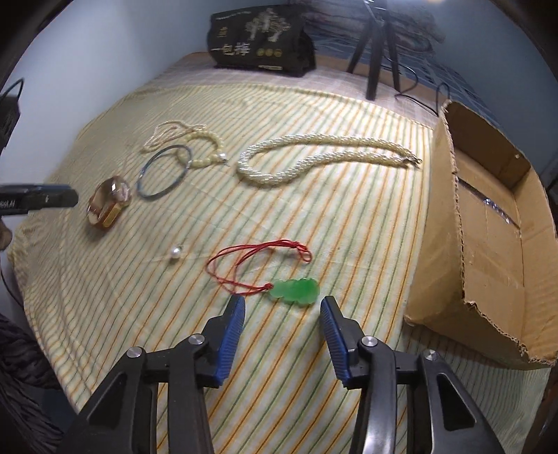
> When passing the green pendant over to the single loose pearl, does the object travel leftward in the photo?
yes
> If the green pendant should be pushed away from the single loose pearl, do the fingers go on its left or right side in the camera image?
left
